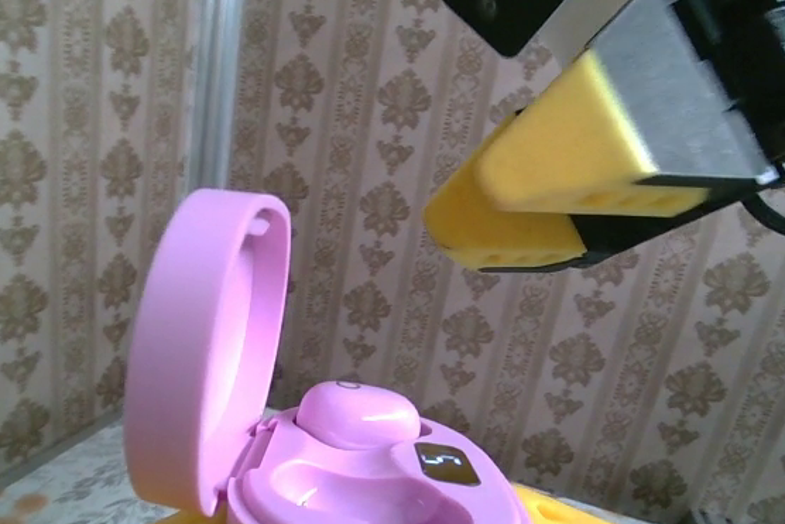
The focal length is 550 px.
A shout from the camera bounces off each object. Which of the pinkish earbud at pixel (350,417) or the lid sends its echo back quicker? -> the lid
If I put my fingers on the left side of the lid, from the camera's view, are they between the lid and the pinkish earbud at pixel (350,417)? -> no
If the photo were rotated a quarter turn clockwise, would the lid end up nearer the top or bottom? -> top
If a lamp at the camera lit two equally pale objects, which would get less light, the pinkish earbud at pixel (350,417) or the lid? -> the pinkish earbud
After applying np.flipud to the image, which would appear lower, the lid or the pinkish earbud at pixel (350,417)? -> the lid
